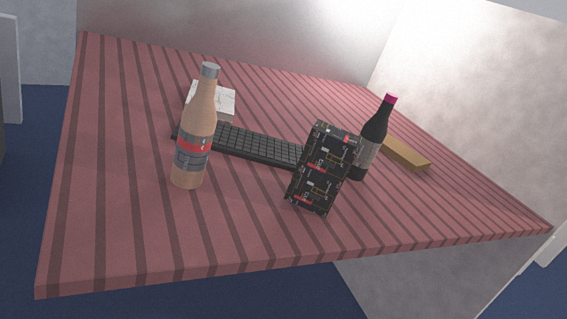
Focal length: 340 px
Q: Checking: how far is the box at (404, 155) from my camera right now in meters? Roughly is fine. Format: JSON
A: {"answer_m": 1.07}
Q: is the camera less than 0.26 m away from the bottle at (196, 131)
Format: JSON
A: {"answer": false}
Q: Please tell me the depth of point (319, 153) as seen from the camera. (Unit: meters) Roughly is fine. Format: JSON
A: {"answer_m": 0.65}
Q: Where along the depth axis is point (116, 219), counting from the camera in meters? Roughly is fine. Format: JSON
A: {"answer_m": 0.53}
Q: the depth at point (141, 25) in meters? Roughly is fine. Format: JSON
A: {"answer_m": 1.23}
